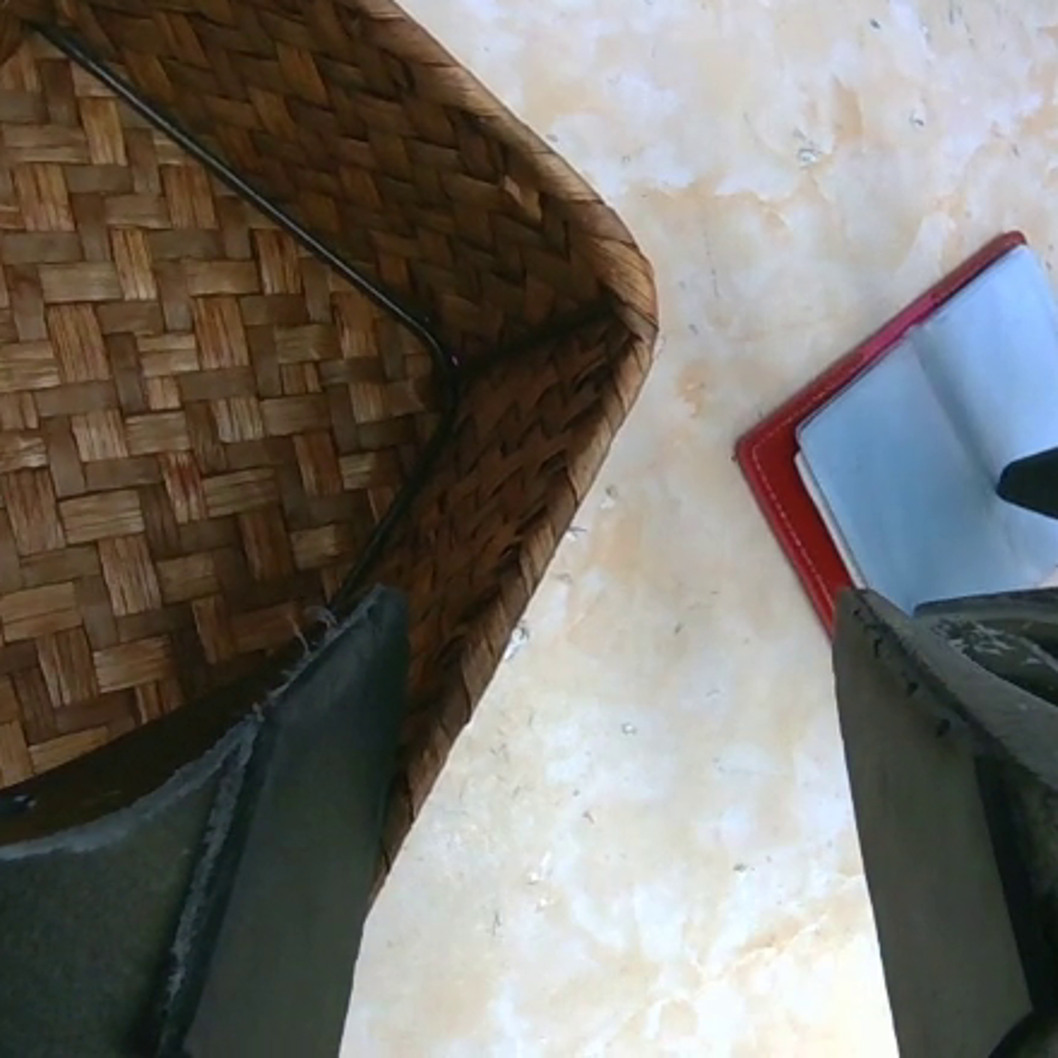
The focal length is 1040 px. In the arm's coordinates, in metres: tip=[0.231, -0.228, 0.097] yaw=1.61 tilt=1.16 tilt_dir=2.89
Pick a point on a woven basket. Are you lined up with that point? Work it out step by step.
Woven basket: pixel (116, 311)
Where the gripper would land if lowered straight down: (395, 638)
Error right in the picture ≈ -0.060 m
Error up in the picture ≈ 0.057 m
Picture right, in the arm's axes = (cos(yaw), sin(yaw)) = (cos(1.61), sin(1.61)) = (-0.039, 0.999)
Picture up, in the arm's axes = (-sin(yaw), cos(yaw)) = (-0.999, -0.039)
Move = error right · picture right + error up · picture up = -0.060 · (-0.039, 0.999) + 0.057 · (-0.999, -0.039) = (-0.055, -0.062) m
New position = tip + move = (0.231, -0.228) + (-0.055, -0.062) = (0.176, -0.290) m
Distance to move = √((-0.055)² + (-0.062)²) = 0.083 m
Lined up (within 0.02 m)? 0.083 ≥ 0.02, so no
